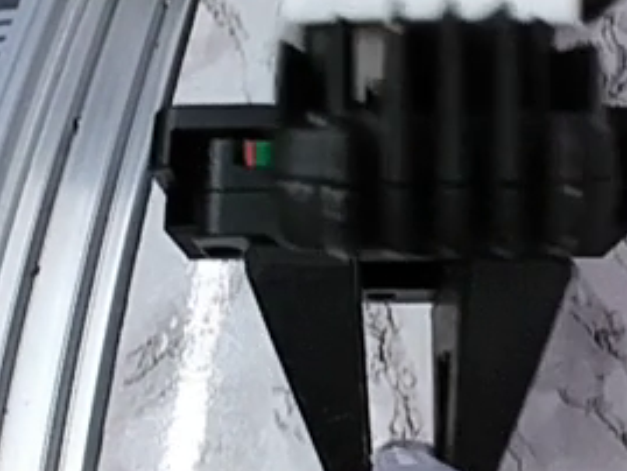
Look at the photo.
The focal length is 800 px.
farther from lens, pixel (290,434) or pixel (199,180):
Pixel (290,434).
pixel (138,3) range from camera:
396 mm.
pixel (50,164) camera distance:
360 mm.
